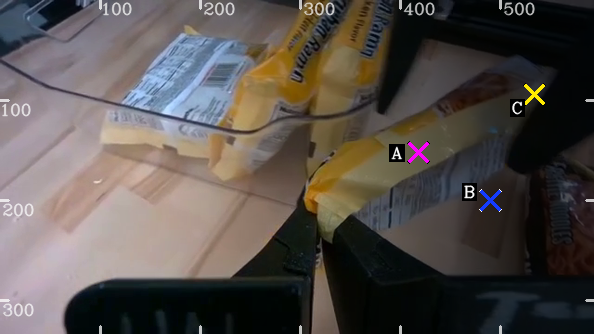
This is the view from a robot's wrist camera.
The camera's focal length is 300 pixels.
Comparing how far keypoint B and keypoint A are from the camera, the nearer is keypoint A.
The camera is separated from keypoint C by 4.0 inches.
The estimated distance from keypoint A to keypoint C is 1.9 inches.
